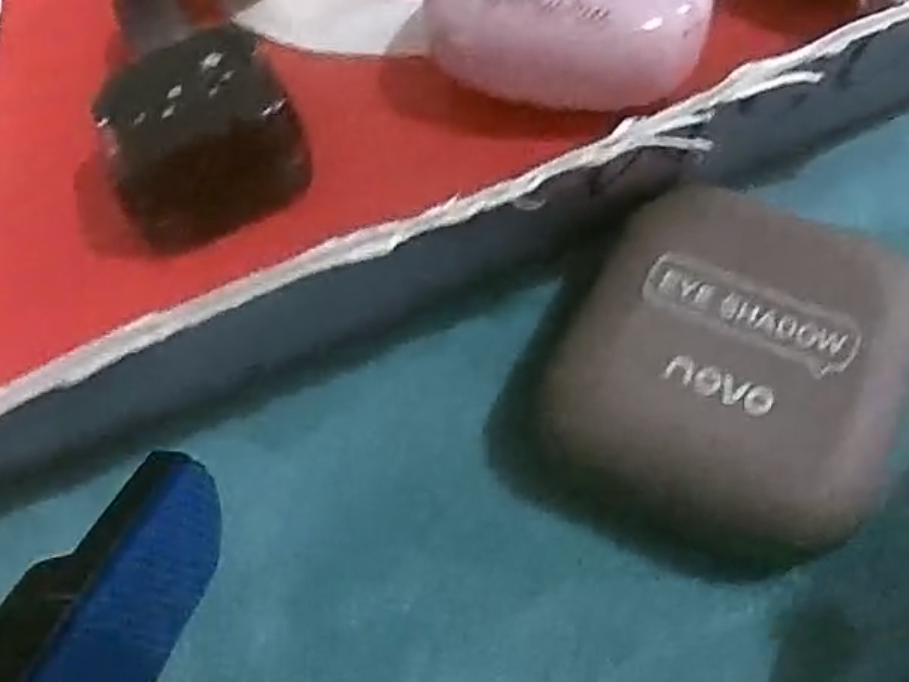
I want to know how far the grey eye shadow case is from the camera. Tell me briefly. Measured from the camera, the grey eye shadow case is 11.7 cm away.
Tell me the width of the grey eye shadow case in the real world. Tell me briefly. The real width of the grey eye shadow case is roughly 4.6 cm.
